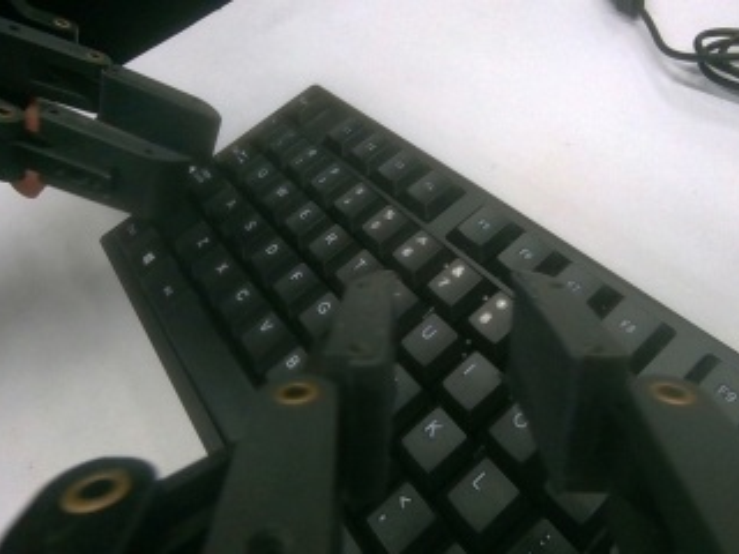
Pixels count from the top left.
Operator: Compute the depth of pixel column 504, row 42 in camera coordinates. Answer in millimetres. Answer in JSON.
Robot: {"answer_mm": 265}
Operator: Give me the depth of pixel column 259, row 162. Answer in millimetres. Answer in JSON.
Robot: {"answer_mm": 230}
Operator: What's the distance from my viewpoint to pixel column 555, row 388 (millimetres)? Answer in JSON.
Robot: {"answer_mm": 76}
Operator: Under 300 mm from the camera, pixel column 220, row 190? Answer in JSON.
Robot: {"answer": true}
